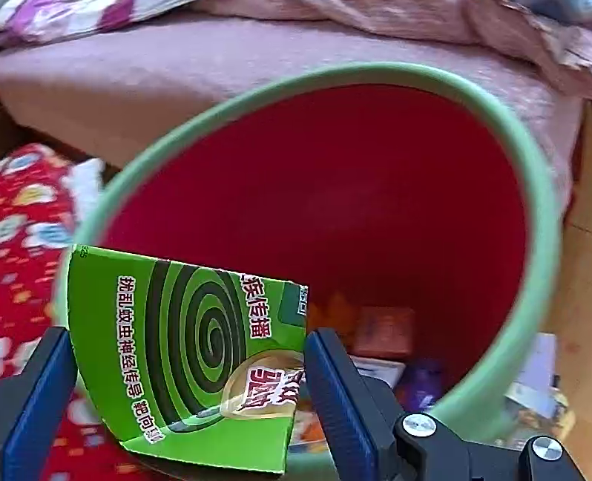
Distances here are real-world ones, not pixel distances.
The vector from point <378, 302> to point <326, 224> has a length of 98mm.
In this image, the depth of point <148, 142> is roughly 888mm.
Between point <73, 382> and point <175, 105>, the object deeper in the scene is point <175, 105>.
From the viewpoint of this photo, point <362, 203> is 333mm away.
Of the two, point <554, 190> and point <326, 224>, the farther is point <326, 224>.
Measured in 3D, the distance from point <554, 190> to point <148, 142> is 842mm.
